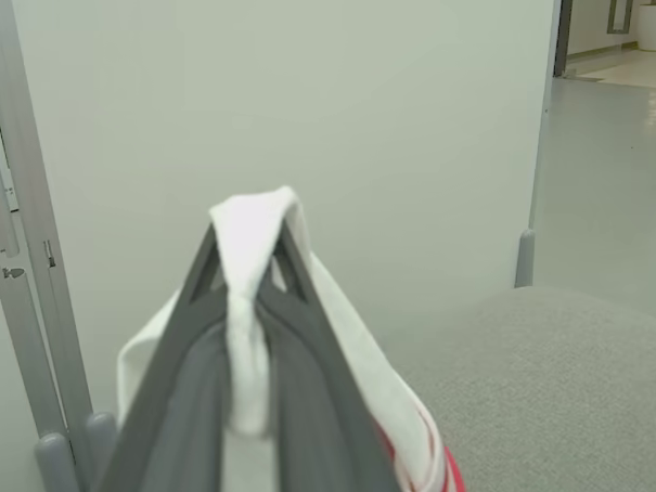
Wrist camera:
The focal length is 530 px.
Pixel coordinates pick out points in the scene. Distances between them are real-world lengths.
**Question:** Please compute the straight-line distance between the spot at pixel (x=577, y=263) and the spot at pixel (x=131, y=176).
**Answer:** 174.9 centimeters

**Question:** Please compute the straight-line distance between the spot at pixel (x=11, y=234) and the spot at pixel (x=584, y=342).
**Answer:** 65.7 centimeters

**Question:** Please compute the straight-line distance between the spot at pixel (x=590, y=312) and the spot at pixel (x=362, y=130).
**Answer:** 38.9 centimeters

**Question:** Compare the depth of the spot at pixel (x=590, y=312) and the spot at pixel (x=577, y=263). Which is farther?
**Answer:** the spot at pixel (x=577, y=263)

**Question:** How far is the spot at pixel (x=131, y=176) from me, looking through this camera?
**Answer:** 61.6 centimeters

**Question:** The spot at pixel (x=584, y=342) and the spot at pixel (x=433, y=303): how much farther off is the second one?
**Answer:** 44.9 centimeters

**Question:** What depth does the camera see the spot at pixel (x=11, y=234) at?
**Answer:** 54.5 centimeters

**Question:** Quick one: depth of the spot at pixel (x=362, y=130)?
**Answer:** 83.5 centimeters

